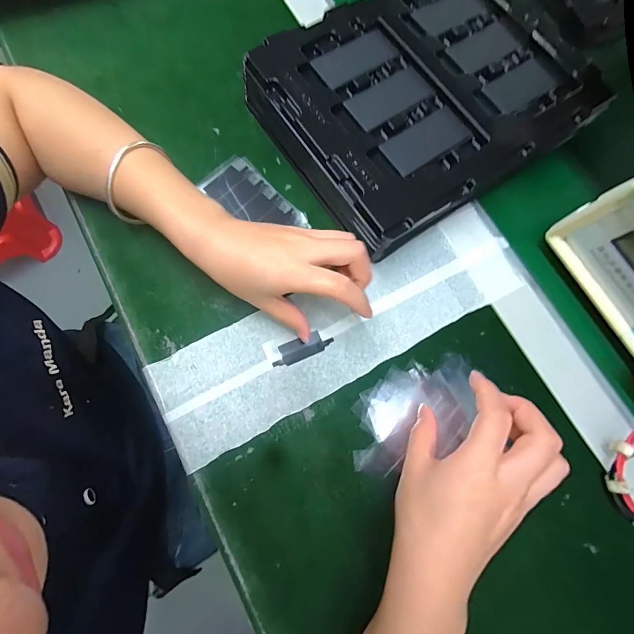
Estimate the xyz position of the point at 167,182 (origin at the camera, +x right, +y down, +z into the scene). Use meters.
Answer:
(-0.114, -0.102, 0.244)

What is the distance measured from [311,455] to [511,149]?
0.309 m

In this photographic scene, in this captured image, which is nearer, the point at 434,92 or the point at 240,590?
the point at 240,590

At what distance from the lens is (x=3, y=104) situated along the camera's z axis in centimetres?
22.3

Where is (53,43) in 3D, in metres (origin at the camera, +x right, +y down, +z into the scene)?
(-0.297, -0.307, 0.343)

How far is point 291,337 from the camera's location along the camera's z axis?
29.9 cm

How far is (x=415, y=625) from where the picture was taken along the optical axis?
0.676 ft

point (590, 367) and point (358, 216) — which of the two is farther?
point (590, 367)

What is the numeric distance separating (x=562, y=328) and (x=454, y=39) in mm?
290

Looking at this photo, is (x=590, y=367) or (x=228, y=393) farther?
(x=590, y=367)

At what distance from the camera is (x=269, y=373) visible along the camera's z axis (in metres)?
0.291

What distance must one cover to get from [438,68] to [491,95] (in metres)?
0.054

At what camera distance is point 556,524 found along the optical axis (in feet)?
0.985

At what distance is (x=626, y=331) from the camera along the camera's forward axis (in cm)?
31.4

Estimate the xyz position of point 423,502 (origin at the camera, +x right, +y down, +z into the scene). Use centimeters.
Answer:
(6.4, 11.5, 22.4)

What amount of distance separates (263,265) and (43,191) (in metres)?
1.050

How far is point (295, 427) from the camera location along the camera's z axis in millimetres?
285

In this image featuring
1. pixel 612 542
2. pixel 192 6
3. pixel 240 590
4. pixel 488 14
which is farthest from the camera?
pixel 192 6

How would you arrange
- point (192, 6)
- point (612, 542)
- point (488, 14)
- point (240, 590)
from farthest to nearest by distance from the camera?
point (192, 6)
point (488, 14)
point (612, 542)
point (240, 590)

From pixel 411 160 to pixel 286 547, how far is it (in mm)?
323

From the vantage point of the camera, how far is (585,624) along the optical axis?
28.7 cm

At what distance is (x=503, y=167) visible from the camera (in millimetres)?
313

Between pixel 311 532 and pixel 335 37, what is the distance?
1.394 ft
